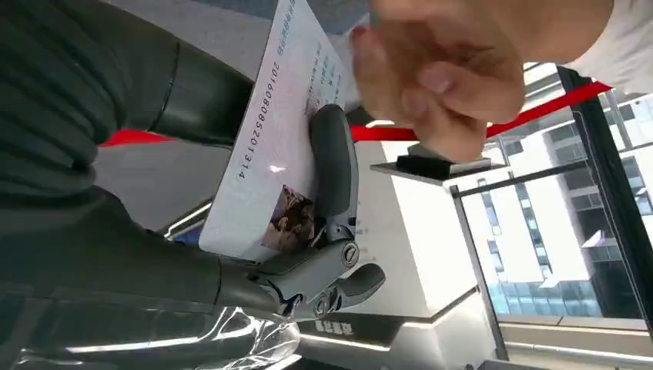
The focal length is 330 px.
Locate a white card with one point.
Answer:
[270, 147]

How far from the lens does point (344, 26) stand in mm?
1882
